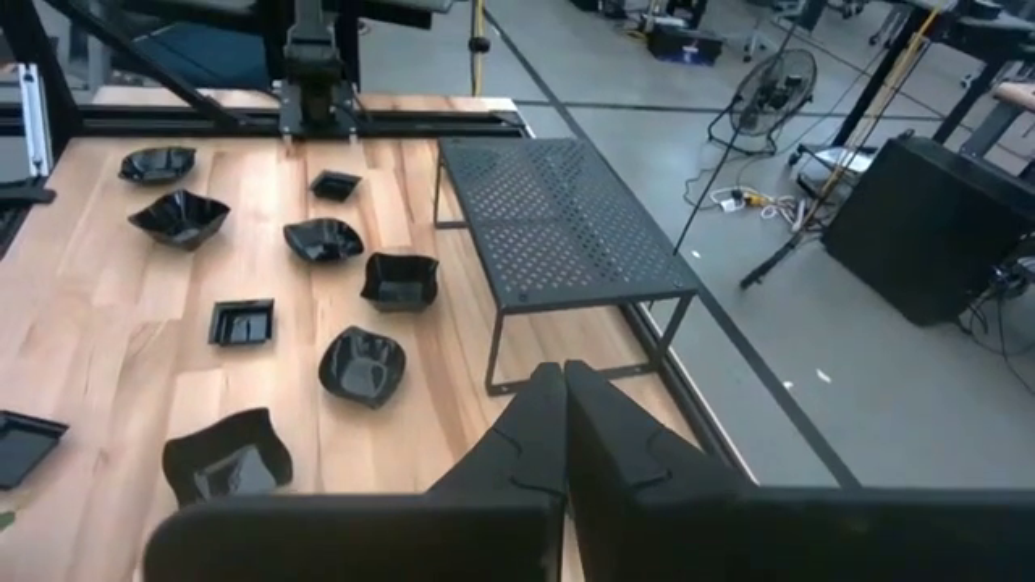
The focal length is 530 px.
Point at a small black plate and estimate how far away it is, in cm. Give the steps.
Position in the image: (364, 356)
Endpoints: (325, 354), (400, 380)
Size in pixels = sqrt((400 - 325)^2 + (380 - 354)^2) = 79 px
Physical size ≈ 8.2 cm
Distance from the camera = focal length * physical size / size in pixels = 530 * 8.2 / 79 = 55.0 cm
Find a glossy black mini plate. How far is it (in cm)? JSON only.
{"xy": [223, 461], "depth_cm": 45.5}
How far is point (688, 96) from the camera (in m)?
3.729
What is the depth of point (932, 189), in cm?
206.9
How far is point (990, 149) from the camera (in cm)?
225.5
